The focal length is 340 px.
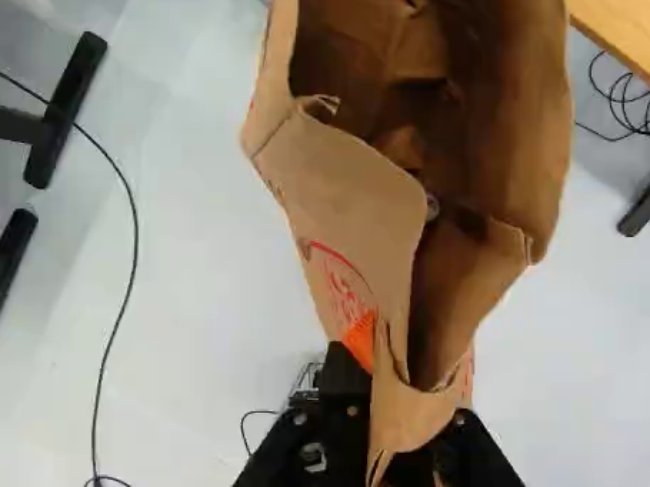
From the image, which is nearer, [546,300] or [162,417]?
[546,300]

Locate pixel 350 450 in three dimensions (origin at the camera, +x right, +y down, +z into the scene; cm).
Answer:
(0.8, 6.8, 10.6)

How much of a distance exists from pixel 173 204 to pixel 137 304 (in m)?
0.436

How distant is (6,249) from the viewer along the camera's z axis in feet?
4.892

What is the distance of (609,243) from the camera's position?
1158mm

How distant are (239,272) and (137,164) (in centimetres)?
54.4

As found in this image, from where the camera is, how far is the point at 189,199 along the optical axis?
1.404m

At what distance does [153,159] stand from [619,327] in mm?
1927

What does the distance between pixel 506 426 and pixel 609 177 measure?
107.5 centimetres

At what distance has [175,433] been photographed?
1505 millimetres

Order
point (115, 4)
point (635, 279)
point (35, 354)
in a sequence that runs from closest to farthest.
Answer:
point (635, 279) < point (115, 4) < point (35, 354)

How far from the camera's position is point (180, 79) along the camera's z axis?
1370mm

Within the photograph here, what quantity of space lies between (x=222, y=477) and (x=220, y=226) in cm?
110.0

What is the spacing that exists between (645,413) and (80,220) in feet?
7.958

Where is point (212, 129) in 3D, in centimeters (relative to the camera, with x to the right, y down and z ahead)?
(-40.4, -41.4, 136.7)

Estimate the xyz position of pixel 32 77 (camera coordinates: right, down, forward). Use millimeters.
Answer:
(-1076, -610, 1462)

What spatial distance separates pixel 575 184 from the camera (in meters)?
1.154

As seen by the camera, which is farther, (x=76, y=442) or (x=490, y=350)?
(x=76, y=442)

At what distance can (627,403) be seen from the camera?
117.8 cm

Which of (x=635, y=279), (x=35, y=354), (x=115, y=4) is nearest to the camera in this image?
(x=635, y=279)

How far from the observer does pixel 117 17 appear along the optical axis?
54.67 inches

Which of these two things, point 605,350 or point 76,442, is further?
point 76,442

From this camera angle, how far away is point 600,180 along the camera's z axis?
3.801 feet
